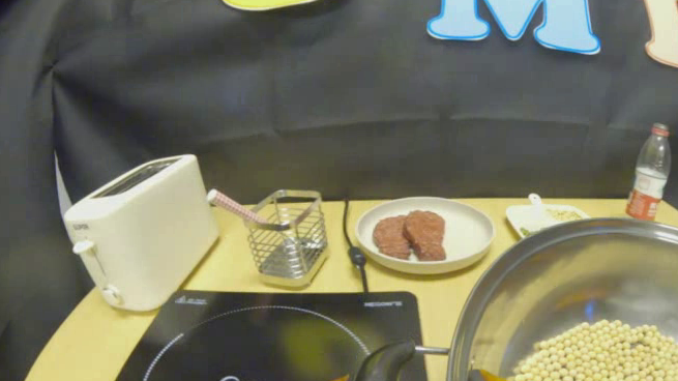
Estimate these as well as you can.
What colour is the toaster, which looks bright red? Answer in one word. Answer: White
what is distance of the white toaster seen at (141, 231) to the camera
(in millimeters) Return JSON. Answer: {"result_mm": 371}
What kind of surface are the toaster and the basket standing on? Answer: A yellow tabletop
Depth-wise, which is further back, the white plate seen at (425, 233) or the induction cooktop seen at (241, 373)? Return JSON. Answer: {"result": "white plate"}
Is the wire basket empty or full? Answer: The wire basket is empty.
